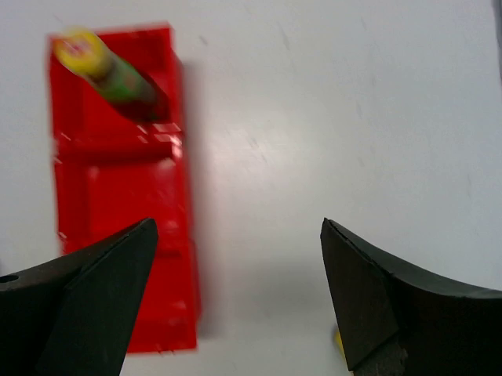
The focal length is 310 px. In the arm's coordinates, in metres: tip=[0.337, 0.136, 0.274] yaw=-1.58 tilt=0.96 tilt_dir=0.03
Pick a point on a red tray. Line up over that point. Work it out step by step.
Red tray: pixel (118, 204)
Spot straight below the gripper: (258, 218)
Error right in the image ≈ -0.192 m
Error up in the image ≈ 0.019 m
Image right, in the arm's axes = (cos(yaw), sin(yaw)) = (cos(-1.58), sin(-1.58)) = (-0.009, -1.000)
Image up, in the arm's axes = (-sin(yaw), cos(yaw)) = (1.000, -0.009)
Move = error right · image right + error up · image up = -0.192 · (-0.009, -1.000) + 0.019 · (1.000, -0.009) = (0.021, 0.192) m
New position = tip + move = (0.337, 0.136) + (0.021, 0.192) = (0.358, 0.328) m
Length of the move = √(0.021² + 0.192²) = 0.193 m
Already lined up (within 0.02 m)? 0.193 ≥ 0.02, so no
